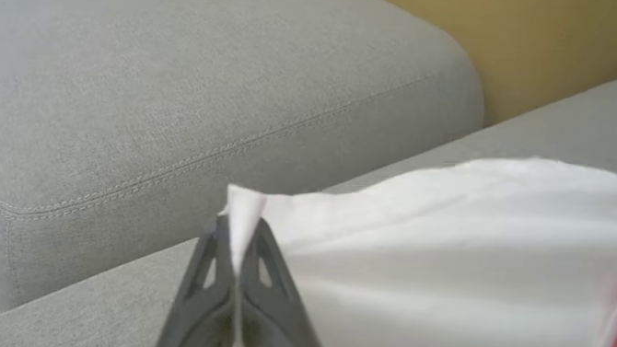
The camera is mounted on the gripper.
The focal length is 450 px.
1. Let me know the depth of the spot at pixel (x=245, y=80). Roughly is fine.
0.43 meters
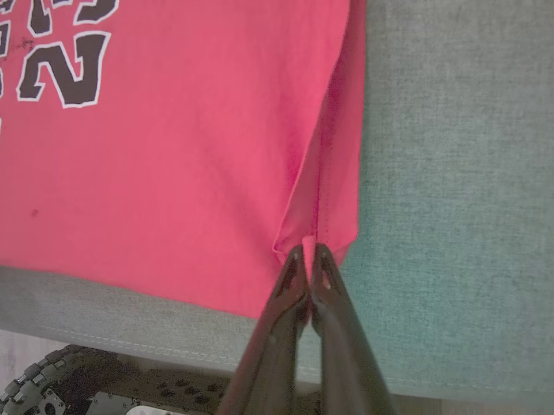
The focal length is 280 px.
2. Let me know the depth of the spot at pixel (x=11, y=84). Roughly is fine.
0.20 meters
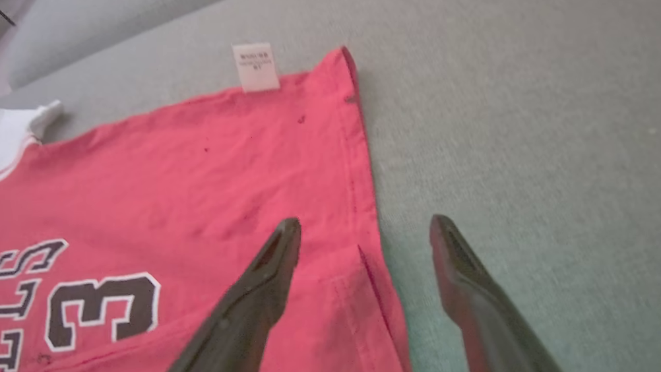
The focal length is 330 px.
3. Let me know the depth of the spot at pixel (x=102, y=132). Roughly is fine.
0.27 meters
